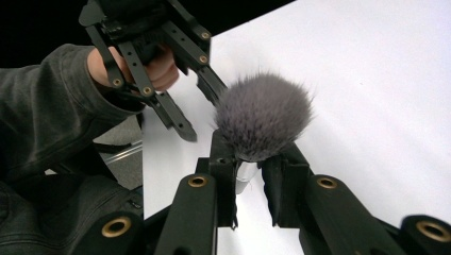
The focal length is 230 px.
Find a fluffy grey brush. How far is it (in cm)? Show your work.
Location: (264, 108)
Endpoints: (226, 138), (301, 88)
Apparent span = √((301 − 226)² + (138 − 88)²) = 90 px
Physical span ≈ 3.1 cm
Distance = focal length × physical span / apparent span = 230 × 3.1 / 90 = 7.9 cm
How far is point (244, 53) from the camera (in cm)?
41.9
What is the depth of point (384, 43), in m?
0.323
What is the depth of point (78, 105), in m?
0.287
